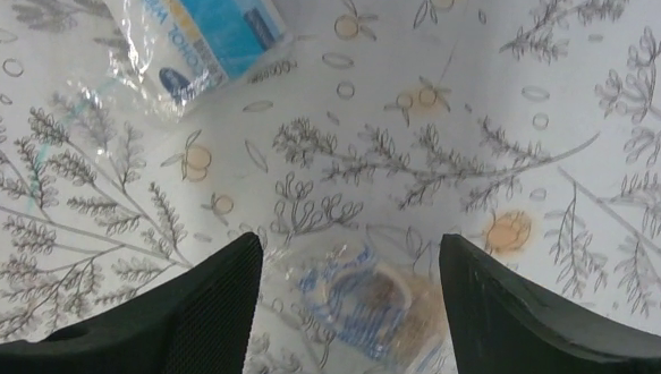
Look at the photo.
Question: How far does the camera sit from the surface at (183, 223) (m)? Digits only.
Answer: 0.192

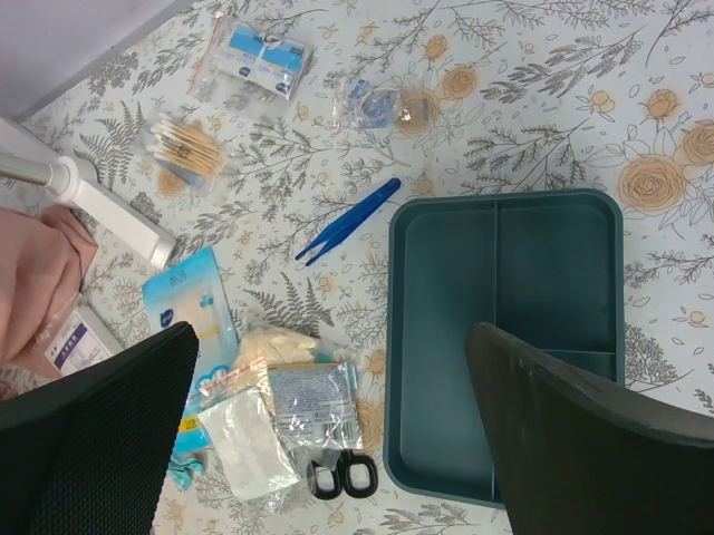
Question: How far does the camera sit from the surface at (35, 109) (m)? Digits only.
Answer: 0.604

